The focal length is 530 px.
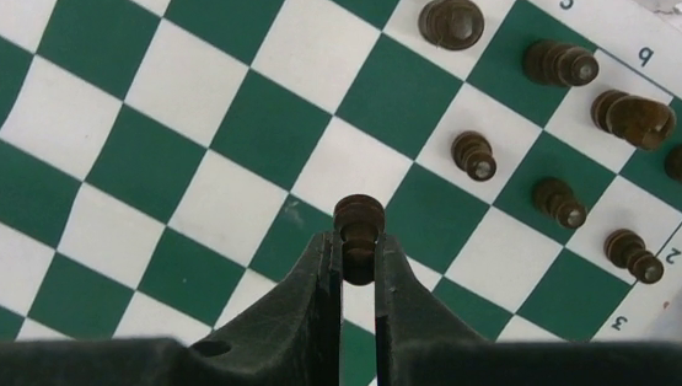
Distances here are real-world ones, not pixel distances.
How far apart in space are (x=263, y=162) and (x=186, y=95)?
4.0 cm

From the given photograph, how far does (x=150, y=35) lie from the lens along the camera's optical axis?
207mm

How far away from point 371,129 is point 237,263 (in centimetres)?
8.1

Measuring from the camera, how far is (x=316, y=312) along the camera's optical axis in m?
0.09

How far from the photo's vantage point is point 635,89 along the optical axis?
199mm

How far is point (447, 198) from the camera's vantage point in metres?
0.22

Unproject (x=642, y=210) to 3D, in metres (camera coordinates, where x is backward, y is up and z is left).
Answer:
(-0.214, -0.008, -0.126)

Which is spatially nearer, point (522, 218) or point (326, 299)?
point (326, 299)

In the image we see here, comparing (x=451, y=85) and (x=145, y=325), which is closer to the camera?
(x=451, y=85)

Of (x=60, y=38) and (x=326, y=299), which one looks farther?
(x=60, y=38)

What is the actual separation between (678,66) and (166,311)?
23.5 centimetres

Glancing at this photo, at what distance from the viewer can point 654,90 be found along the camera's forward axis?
199 mm

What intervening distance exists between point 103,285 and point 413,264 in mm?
135

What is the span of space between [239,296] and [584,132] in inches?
6.30

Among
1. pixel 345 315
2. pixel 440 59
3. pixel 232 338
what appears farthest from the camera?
pixel 345 315

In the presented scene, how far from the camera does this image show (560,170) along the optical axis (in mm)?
211

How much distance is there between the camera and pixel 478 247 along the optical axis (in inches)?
8.78

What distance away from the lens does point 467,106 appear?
206 mm

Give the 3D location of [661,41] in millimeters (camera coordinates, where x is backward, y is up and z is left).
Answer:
(-193, 58, -123)

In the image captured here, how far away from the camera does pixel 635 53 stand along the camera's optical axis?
19.5 centimetres

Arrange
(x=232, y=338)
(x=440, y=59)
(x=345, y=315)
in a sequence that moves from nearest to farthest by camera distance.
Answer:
1. (x=232, y=338)
2. (x=440, y=59)
3. (x=345, y=315)

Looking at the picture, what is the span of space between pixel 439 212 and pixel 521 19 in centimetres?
8.2

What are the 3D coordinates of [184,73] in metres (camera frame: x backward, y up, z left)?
(-0.210, 0.046, 0.060)
